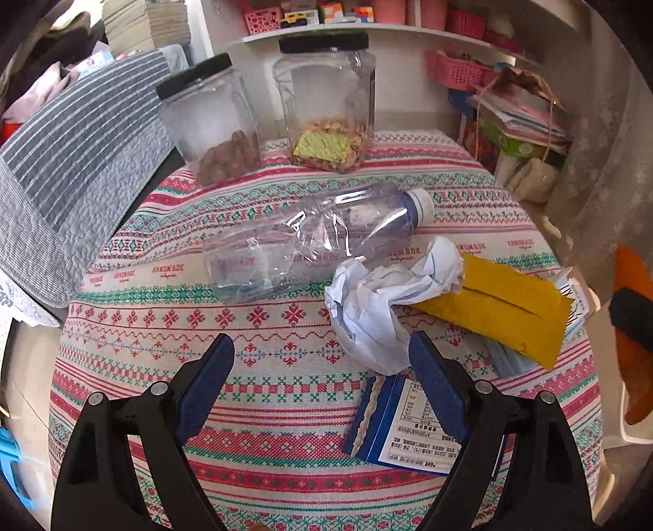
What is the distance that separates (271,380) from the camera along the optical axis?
0.159 meters

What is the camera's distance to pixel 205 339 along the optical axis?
0.588 feet

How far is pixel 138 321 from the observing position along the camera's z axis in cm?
19.3

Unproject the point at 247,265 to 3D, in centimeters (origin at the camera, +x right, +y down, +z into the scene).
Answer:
(-5.1, -0.3, 16.9)

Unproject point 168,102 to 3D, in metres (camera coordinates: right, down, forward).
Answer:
(-0.163, -0.178, 0.185)

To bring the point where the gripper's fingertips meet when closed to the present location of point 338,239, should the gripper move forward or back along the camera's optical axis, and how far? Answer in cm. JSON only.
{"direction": "forward", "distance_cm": 3.8}

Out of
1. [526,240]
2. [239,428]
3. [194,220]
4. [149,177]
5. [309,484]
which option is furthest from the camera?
[149,177]

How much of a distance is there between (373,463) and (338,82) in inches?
11.77

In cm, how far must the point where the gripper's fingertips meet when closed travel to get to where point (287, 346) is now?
5.2

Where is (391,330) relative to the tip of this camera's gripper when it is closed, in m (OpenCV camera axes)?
(0.034, -0.006, -0.015)

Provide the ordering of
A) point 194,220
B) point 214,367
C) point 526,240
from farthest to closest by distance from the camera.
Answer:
point 194,220 > point 526,240 > point 214,367

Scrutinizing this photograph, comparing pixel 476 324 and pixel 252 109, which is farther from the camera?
pixel 252 109

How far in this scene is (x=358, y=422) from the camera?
134 millimetres

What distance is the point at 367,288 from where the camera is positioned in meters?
0.119

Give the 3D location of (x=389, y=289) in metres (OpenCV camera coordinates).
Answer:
(0.032, 0.009, 0.114)

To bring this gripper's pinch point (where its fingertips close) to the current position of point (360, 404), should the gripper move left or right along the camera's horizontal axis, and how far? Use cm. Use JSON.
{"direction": "right", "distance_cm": 2.5}

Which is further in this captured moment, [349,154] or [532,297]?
[349,154]

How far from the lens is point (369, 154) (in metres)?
0.295

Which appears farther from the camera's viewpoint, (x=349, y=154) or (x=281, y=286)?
(x=349, y=154)

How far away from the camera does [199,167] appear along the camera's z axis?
0.878ft

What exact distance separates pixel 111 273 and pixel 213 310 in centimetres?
16.5

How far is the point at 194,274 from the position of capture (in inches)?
8.12

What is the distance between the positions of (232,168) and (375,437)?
0.305m

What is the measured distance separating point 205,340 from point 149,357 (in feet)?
0.199

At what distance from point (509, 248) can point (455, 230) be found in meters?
0.062

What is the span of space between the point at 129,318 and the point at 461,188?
383mm

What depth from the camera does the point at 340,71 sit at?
18.1 cm
